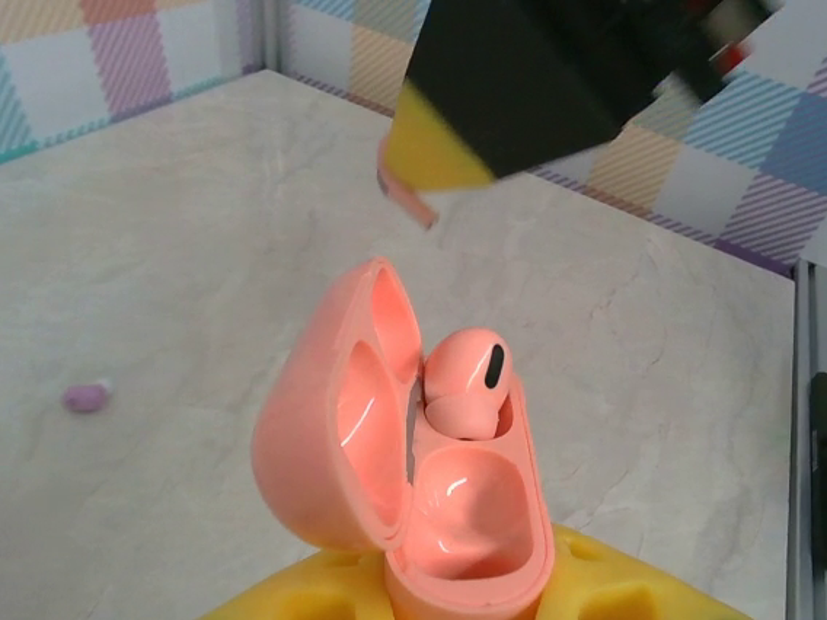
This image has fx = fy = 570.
Looking at the picture, would you say the seated earbud seen at (x=468, y=371) is left or right of the lid seen at (x=331, y=435)?
[A] left [B] right
B
Would you say the seated earbud seen at (x=468, y=371) is farther from the viewer than the lid seen at (x=331, y=435), or closer to the viewer?
[A] farther [B] closer
A
Estimate the width of the seated earbud seen at (x=468, y=371): is it above 3 centimetres?
[A] No [B] Yes
A
The salmon-orange charging case seen at (x=463, y=534): which way does the lid seen at (x=331, y=435) have to move to get there, right or left?
[A] right [B] left
A
